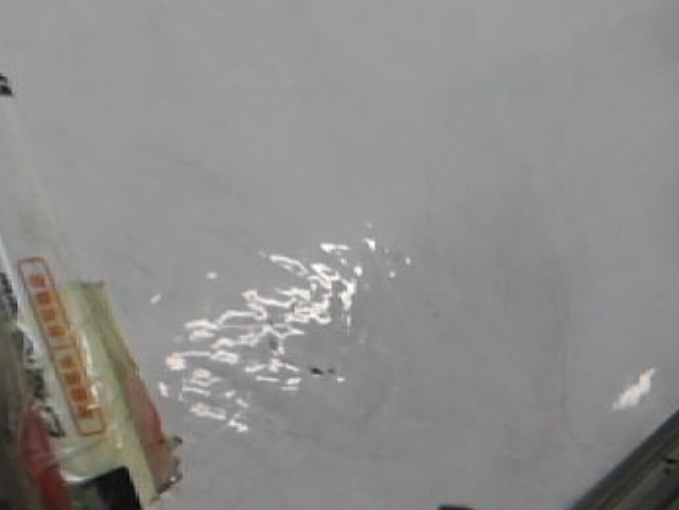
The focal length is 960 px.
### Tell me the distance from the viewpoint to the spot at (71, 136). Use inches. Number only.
8.4

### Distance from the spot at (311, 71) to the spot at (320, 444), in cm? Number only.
10.2

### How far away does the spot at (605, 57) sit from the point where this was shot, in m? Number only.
0.379

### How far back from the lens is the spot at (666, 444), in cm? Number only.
33.4

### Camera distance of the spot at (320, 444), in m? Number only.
0.238

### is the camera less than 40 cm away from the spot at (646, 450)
Yes.

